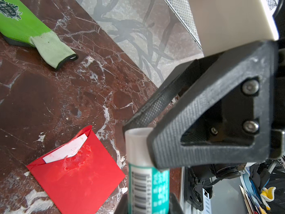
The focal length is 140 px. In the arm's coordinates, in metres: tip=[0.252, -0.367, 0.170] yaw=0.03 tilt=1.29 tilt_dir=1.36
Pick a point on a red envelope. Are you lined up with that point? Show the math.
Red envelope: at (78, 181)
Where the gripper would land if lowered straight down: (149, 200)
Error right in the image ~ -0.014 m
Error up in the image ~ 0.054 m
Image right, in the arm's axes = (cos(yaw), sin(yaw)) = (cos(0.03), sin(0.03)) = (1.000, 0.030)
Image up, in the arm's axes = (-sin(yaw), cos(yaw)) = (-0.030, 1.000)
Move = error right * image right + error up * image up = -0.014 * (1.000, 0.030) + 0.054 * (-0.030, 1.000) = (-0.016, 0.054) m
New position = tip + move = (0.252, -0.367) + (-0.016, 0.054) = (0.236, -0.313) m
Length of the move = sqrt((-0.016)**2 + 0.054**2) = 0.056 m
Lined up (within 0.02 m)? 0.056 >= 0.02, so no
